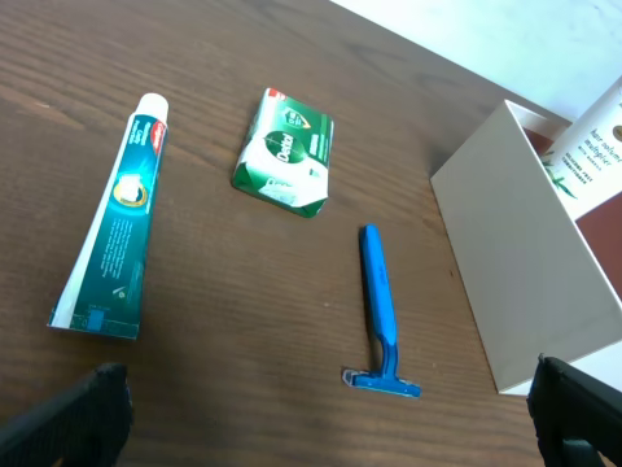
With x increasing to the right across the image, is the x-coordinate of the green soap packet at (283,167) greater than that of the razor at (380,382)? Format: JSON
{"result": "no"}
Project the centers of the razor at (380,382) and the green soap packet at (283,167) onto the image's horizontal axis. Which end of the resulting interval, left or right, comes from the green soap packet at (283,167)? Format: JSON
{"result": "left"}
